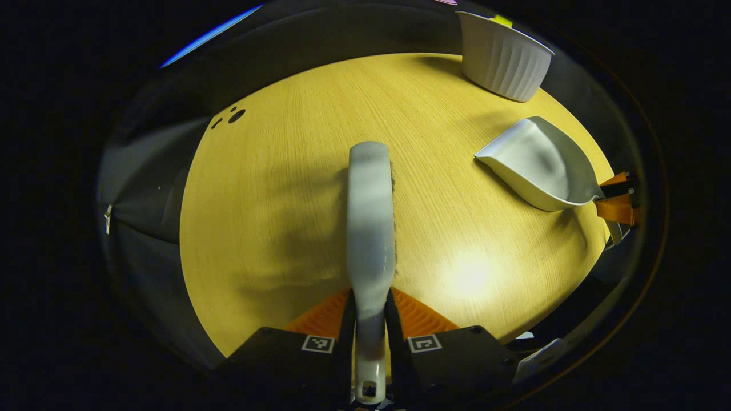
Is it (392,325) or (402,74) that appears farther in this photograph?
(402,74)

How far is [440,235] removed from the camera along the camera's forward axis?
0.172 meters

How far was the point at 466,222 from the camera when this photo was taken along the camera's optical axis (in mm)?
172

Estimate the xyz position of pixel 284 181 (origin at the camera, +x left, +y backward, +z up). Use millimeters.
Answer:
(105, -216, 38)

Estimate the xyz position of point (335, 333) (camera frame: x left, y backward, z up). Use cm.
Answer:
(1.7, -7.6, -7.7)

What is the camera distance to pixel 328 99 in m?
0.258

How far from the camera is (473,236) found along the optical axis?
0.167m

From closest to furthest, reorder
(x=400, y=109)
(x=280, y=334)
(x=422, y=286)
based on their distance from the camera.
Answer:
(x=280, y=334)
(x=422, y=286)
(x=400, y=109)

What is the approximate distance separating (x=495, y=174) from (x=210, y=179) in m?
0.445

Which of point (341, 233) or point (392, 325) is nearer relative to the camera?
point (392, 325)

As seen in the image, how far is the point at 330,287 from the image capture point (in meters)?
0.165

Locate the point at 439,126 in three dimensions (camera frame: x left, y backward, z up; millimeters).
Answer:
(-101, -215, 128)

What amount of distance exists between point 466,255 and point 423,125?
0.635ft

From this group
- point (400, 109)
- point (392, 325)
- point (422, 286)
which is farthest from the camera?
point (400, 109)

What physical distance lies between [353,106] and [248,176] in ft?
0.658

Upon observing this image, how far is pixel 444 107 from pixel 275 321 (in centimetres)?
41.0

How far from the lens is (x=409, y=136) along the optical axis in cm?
21.3

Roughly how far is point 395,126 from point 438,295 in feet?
0.773

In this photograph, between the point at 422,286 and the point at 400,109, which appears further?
the point at 400,109

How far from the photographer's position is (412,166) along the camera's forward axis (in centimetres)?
19.9

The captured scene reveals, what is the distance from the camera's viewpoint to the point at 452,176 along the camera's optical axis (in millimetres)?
190

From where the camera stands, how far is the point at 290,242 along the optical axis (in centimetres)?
18.8

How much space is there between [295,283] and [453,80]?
1.544 feet
